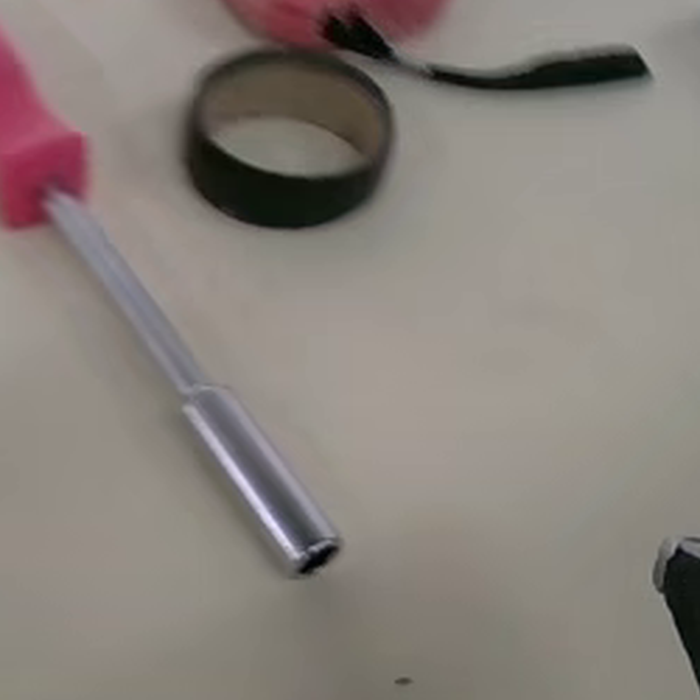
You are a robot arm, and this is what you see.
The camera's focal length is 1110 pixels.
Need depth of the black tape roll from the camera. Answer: 22.1 cm
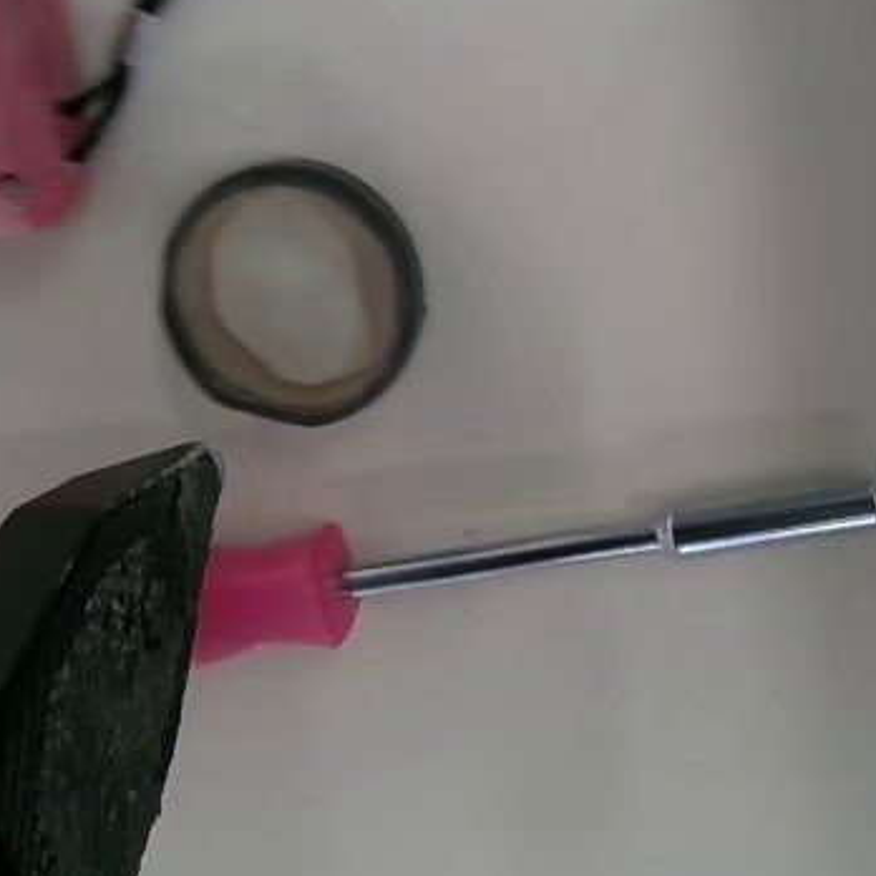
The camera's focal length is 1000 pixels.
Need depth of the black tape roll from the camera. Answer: 15.5 cm
